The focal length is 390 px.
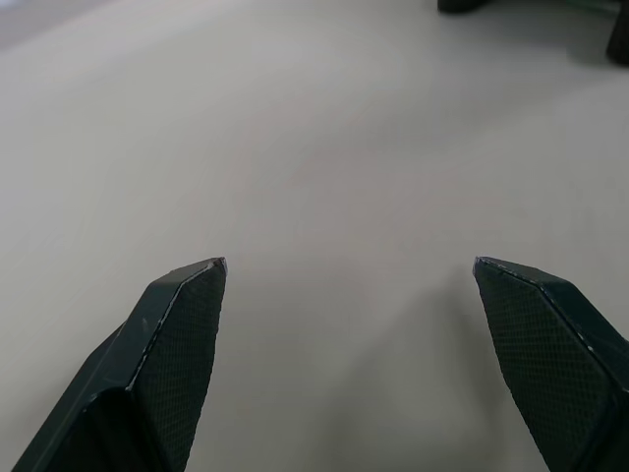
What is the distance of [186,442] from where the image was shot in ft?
0.232

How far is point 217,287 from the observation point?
90 mm

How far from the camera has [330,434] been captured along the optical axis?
8.6 cm

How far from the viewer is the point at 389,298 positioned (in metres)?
0.106

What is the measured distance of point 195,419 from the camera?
7.5 cm

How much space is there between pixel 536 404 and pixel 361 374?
0.038m

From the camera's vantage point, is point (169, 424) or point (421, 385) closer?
point (169, 424)

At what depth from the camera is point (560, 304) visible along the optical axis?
0.068 meters

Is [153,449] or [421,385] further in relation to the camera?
[421,385]

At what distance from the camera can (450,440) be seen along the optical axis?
0.082 m

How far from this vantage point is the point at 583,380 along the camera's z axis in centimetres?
6.1

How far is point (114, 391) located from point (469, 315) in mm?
81

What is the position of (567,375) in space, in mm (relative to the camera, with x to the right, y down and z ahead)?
(43, 23, 65)

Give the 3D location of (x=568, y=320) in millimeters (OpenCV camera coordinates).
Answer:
(43, 14, 65)

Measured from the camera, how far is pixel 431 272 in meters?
0.108

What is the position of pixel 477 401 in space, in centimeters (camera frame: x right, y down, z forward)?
(3.6, 3.6, 8.6)

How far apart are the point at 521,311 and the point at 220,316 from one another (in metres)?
0.065

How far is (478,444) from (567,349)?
0.030 m

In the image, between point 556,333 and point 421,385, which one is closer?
point 556,333
